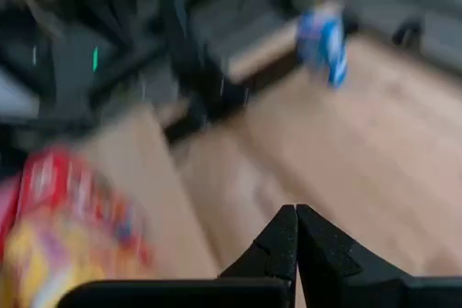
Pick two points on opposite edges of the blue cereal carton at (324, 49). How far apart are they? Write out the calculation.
True size ≈ 9.0 cm
Opposite edges: (298, 52), (344, 47)
Size in the image = √((344 − 298)² + (52 − 47)²) = 46 px
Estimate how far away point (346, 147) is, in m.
0.51
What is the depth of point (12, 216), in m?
0.23
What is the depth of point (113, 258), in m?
0.23
